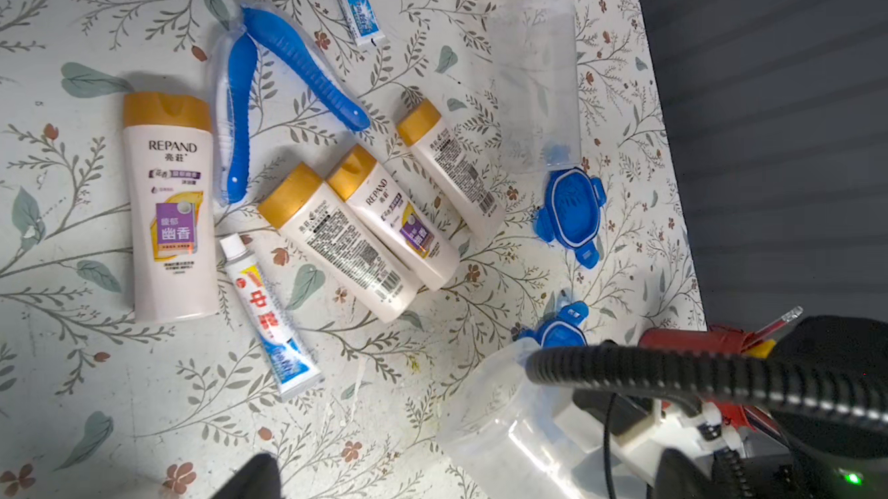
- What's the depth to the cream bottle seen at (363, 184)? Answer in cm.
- 31.4 cm.
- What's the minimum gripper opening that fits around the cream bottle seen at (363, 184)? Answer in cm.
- 3.5 cm.
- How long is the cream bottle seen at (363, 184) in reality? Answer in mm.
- 117 mm.
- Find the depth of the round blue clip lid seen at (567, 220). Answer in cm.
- 48.2 cm.
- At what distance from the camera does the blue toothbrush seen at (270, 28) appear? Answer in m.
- 0.294 m.
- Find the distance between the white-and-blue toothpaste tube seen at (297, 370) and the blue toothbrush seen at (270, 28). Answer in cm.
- 20.8 cm.
